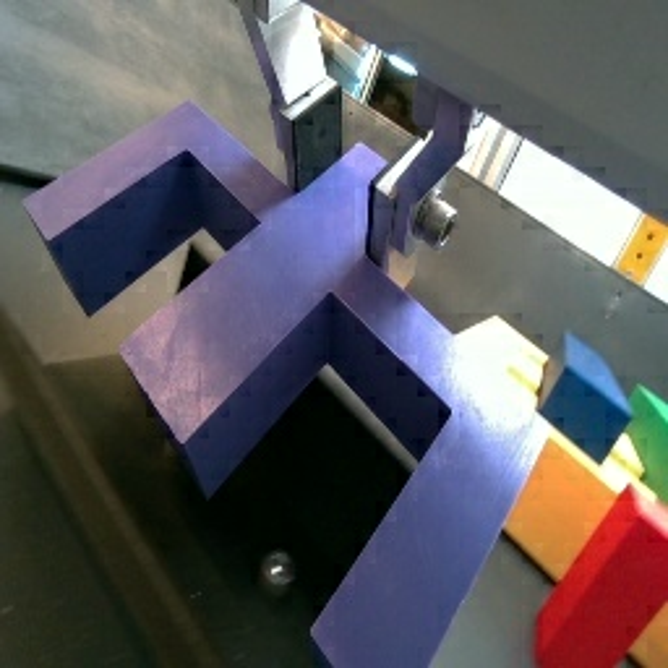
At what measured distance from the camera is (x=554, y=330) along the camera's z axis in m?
0.484

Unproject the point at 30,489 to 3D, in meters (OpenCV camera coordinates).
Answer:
(-0.085, 0.034, 0.116)

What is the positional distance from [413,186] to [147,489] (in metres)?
0.108

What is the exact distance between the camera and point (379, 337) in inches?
4.42

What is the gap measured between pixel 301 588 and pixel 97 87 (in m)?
0.302

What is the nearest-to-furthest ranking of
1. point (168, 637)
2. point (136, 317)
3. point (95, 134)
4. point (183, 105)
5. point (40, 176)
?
point (168, 637), point (183, 105), point (136, 317), point (40, 176), point (95, 134)

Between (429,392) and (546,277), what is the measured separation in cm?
46.0

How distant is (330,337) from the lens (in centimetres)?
12.9

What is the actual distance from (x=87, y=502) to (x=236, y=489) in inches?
1.90

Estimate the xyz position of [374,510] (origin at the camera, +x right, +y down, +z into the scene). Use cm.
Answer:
(1.6, 4.5, 13.9)

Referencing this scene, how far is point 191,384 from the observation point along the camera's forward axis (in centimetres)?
10.3

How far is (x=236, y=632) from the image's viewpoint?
11.2 cm

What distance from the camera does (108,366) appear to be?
0.162 meters

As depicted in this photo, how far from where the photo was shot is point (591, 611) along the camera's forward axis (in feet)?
0.530

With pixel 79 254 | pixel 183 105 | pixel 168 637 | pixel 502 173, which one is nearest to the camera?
pixel 168 637

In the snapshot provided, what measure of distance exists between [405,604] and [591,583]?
0.409 ft

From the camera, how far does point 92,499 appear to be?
4.77 inches

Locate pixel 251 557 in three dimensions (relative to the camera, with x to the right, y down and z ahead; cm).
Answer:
(-2.4, 5.5, 13.2)

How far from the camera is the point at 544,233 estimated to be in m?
0.500

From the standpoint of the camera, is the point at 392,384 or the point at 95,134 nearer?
the point at 392,384

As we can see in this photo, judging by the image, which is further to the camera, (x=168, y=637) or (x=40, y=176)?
(x=40, y=176)

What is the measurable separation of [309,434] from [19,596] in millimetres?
87
